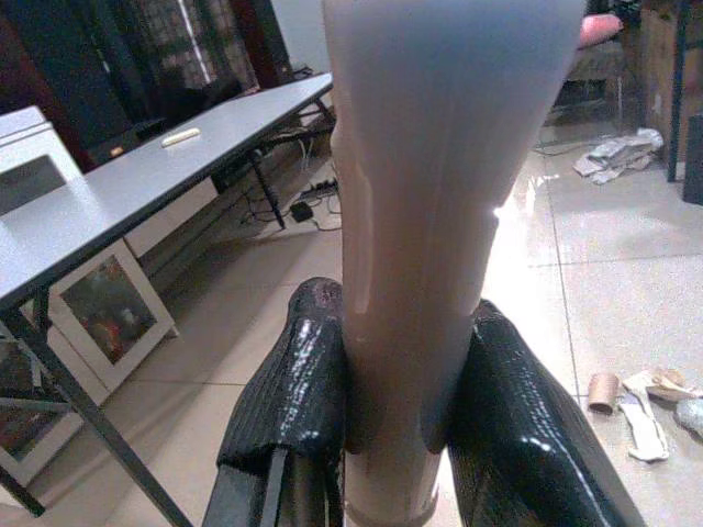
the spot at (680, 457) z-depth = 79.1 cm.
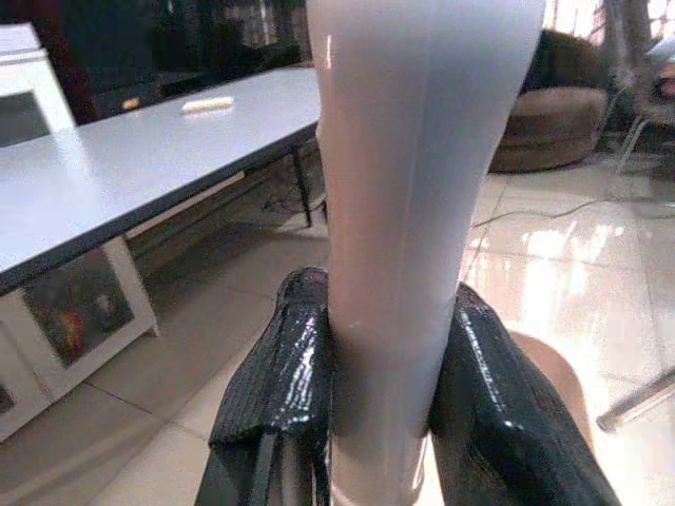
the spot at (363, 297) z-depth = 6.3 cm.
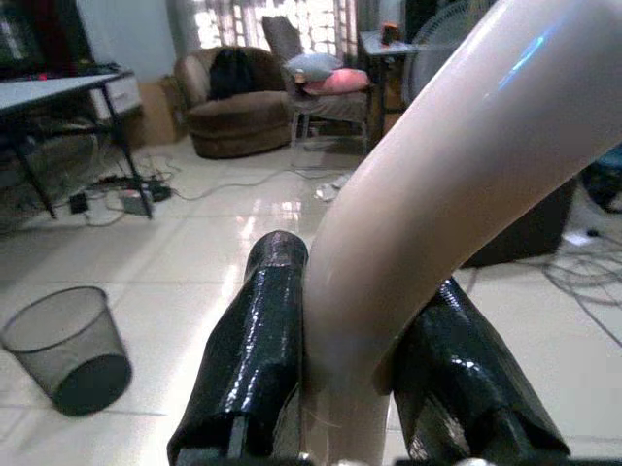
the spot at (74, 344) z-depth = 84.4 cm.
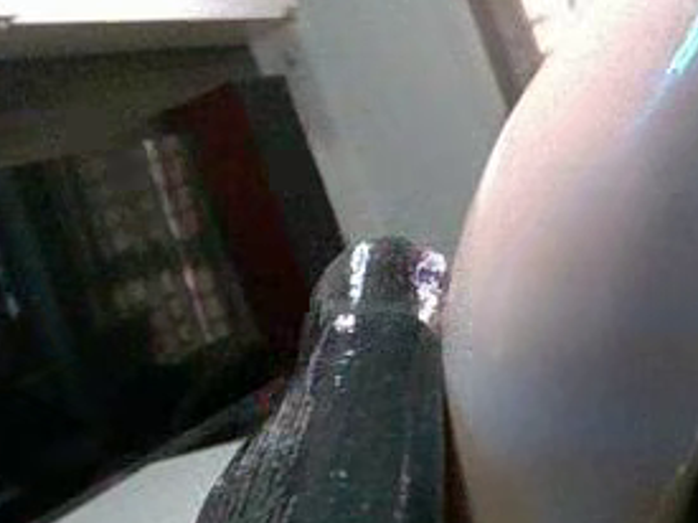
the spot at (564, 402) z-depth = 6.3 cm.
